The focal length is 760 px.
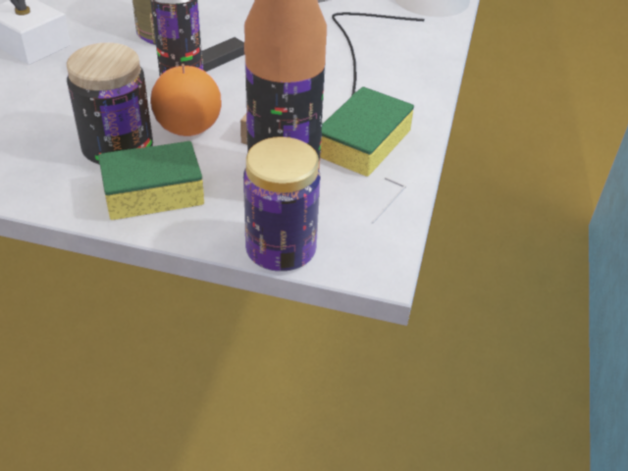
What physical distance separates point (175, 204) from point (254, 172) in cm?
15.4

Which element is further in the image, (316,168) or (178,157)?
(178,157)

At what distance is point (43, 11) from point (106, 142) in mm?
291

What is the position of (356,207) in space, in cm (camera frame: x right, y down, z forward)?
(4.5, -2.9, 79.7)

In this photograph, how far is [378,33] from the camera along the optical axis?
1.06 m

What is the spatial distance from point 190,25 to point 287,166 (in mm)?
291

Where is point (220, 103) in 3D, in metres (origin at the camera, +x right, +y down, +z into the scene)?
(-0.105, -0.148, 0.855)

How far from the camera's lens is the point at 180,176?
2.496ft

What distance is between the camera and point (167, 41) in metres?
0.87

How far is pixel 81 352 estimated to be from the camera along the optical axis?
1.50 metres

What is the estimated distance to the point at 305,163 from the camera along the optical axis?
2.177 feet

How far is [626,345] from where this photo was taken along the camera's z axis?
1.29 m

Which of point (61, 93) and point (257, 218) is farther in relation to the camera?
point (61, 93)

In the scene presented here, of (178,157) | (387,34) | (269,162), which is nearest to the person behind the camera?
(269,162)

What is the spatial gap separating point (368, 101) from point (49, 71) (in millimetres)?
410

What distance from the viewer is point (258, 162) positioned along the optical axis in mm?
662

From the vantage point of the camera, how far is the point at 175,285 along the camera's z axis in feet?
5.38

